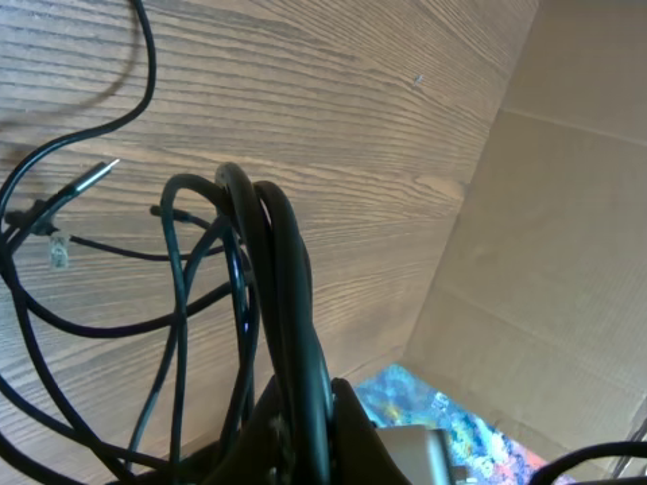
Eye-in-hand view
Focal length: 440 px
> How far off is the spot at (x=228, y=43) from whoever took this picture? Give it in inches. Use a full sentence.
In this image, the depth of the spot at (x=228, y=43) is roughly 13.4 in.
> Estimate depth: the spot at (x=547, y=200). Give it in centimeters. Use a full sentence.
The range from the camera to the spot at (x=547, y=200) is 81.6 cm.
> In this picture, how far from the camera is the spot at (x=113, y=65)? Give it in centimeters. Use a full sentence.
Looking through the camera, the spot at (x=113, y=65) is about 28.1 cm away.
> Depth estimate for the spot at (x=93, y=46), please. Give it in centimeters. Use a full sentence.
Measured from the camera, the spot at (x=93, y=46) is 26.8 cm away.
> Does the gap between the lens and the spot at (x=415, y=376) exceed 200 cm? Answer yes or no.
No
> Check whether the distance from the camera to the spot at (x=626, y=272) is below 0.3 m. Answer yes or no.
No
